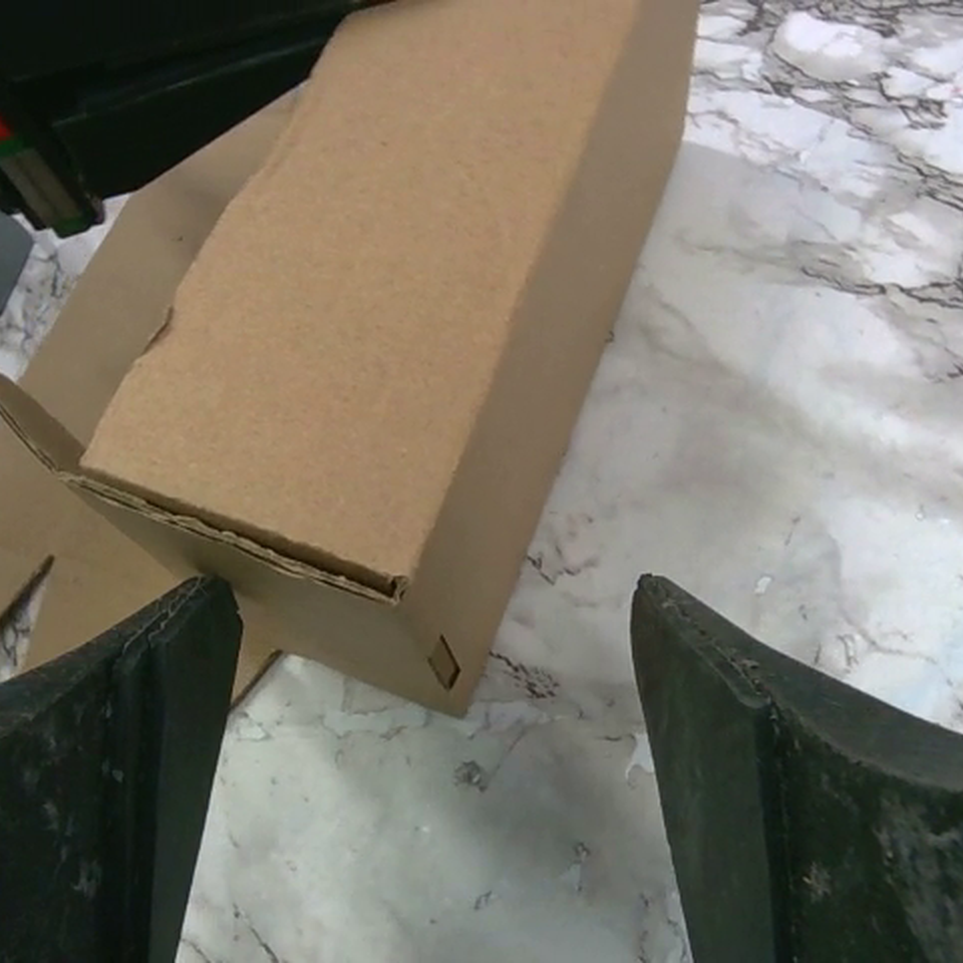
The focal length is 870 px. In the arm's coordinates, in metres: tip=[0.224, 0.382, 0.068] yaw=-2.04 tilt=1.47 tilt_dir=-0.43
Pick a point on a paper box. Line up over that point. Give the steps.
Paper box: pixel (388, 342)
Spot straight below the gripper: (430, 597)
Error right in the image ~ 0.010 m (measured in the arm's xy plane; from this camera angle, the point appears left of the landing spot)
Error up in the image ~ 0.017 m
Image right, in the arm's axes = (cos(yaw), sin(yaw)) = (cos(-2.04), sin(-2.04)) = (-0.452, -0.892)
Image up, in the arm's axes = (-sin(yaw), cos(yaw)) = (0.892, -0.452)
Move = error right * image right + error up * image up = 0.010 * (-0.452, -0.892) + 0.017 * (0.892, -0.452) = (0.011, -0.017) m
Goal = tip + move = (0.224, 0.382) + (0.011, -0.017) = (0.235, 0.365) m
Length of the move = sqrt(0.011**2 + (-0.017)**2) = 0.02025 m
Lined up before moving (within 0.02 m)? 0.02025 >= 0.02, so no
